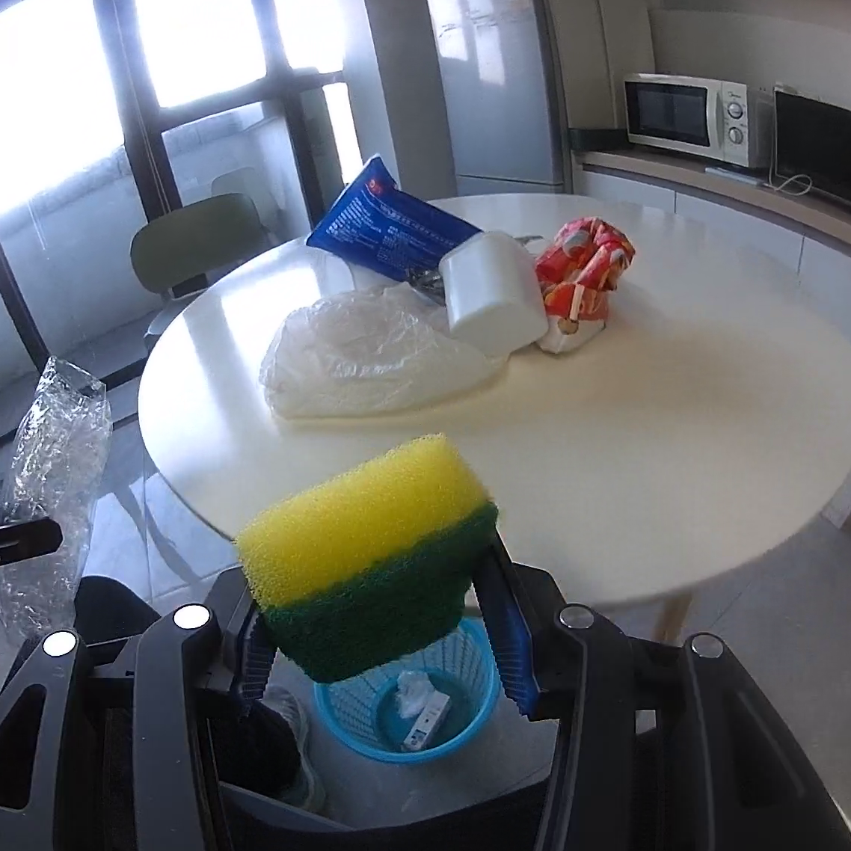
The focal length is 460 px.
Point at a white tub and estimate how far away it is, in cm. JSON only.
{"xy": [493, 294], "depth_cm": 26.5}
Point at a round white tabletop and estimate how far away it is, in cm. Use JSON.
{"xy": [650, 425], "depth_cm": 23.6}
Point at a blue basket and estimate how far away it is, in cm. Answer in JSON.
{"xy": [425, 694], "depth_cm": 72.2}
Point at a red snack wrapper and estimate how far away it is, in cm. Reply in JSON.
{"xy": [586, 275], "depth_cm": 27.5}
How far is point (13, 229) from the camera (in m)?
1.969
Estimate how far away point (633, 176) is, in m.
1.044
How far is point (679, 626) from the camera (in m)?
0.412
